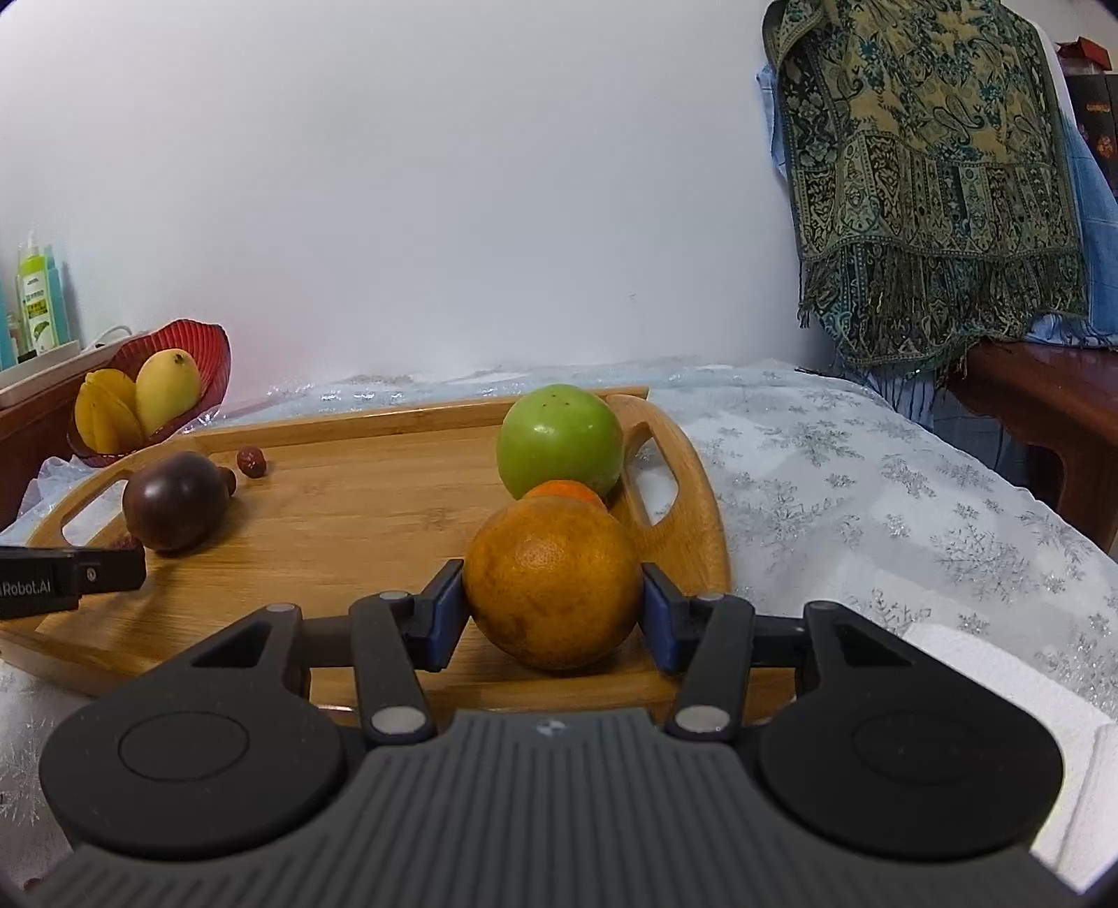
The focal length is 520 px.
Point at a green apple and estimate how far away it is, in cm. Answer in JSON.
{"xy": [560, 441], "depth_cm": 21.6}
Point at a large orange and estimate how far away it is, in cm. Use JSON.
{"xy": [553, 587], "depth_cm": 11.2}
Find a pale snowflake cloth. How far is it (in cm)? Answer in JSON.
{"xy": [874, 489], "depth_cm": 25.0}
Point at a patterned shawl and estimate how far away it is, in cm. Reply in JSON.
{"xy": [923, 175], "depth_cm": 46.9}
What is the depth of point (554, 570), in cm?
11.3
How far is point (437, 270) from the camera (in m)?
0.620
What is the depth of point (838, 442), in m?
0.316
